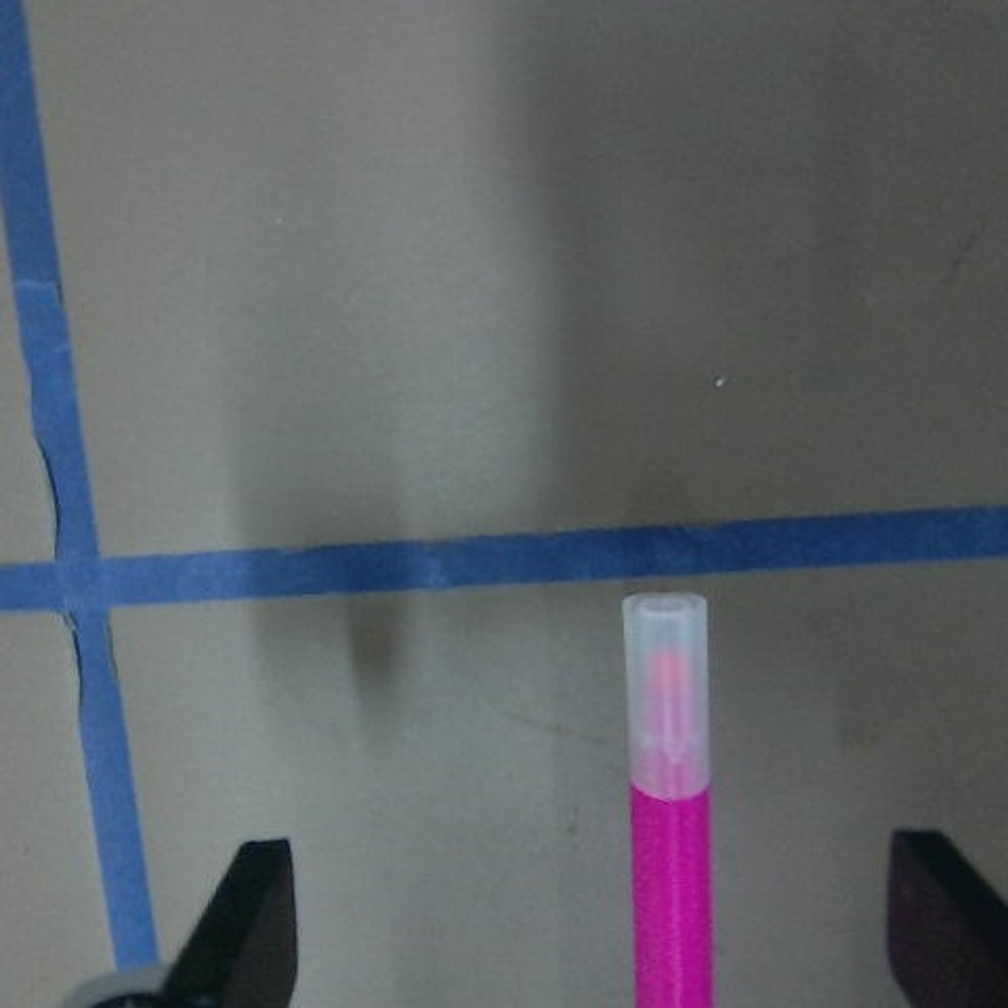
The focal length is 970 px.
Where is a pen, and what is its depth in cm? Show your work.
Pixel: (664, 624)
Opposite edges: (632, 801), (709, 800)
Apparent span = sqrt((709 - 632)^2 + (801 - 800)^2) = 77 px
Physical span ≈ 1.5 cm
Distance from the camera = focal length * physical span / apparent span = 970 * 1.5 / 77 = 18.9 cm
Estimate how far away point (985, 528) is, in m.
0.183
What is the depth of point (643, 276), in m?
0.180
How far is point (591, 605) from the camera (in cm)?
19.1
